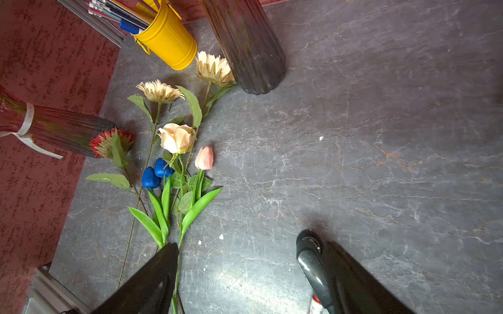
Q: lateral delta fingertips to the pink tulip
A: left by 0.085 m
Q: remaining gripper advance to the pink tulip?
A: about 0.235 m
